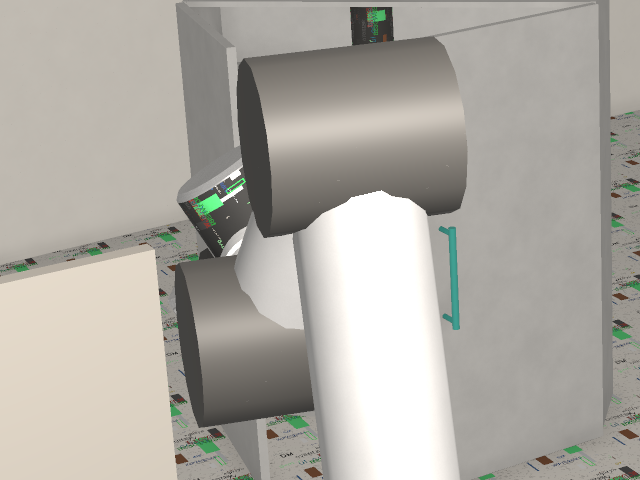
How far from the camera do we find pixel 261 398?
1.032m

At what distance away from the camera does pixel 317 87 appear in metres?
0.953

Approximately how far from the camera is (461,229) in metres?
2.756

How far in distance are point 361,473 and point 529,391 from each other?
6.434ft

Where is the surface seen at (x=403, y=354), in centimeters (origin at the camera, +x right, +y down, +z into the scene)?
(4.3, 5.9, 96.7)

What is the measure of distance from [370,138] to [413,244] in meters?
0.062

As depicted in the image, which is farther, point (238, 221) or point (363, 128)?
point (238, 221)

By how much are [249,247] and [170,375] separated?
7.688ft

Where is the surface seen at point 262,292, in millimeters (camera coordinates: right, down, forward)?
(-31, 28, 1017)

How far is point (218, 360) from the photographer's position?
3.333 feet

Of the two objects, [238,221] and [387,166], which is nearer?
[387,166]

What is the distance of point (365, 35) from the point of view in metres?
2.949

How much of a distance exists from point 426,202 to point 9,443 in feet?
3.164

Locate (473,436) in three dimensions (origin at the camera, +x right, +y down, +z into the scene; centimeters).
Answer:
(23.3, 29.9, 287.5)

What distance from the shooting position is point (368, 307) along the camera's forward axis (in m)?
0.964

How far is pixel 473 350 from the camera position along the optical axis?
9.282ft

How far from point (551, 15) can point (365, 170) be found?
1.825 m

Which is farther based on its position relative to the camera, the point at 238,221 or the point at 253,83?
the point at 238,221

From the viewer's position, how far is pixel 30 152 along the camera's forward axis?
3.886m

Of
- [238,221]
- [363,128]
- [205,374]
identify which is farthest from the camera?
[238,221]

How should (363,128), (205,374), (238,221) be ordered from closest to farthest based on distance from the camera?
1. (363,128)
2. (205,374)
3. (238,221)

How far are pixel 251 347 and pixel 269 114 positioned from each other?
14.2 cm

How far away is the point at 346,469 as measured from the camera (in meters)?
0.976
